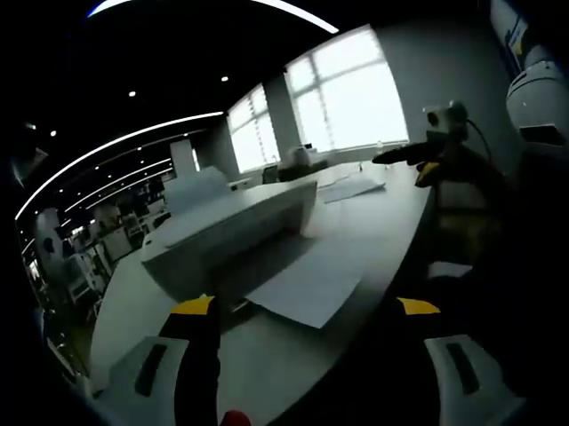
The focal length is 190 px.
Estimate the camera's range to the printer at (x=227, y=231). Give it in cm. Approximately 29.8 centimetres.
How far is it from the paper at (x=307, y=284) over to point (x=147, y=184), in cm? Approximately 631.8 centimetres.
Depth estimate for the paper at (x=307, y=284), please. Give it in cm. Approximately 26.2 centimetres.
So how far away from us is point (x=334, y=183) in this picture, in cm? Approximately 110.7 centimetres.
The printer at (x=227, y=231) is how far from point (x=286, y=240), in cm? Approximately 19.4 centimetres.
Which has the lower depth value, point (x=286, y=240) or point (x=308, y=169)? Point (x=286, y=240).
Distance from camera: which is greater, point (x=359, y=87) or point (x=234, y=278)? Point (x=359, y=87).
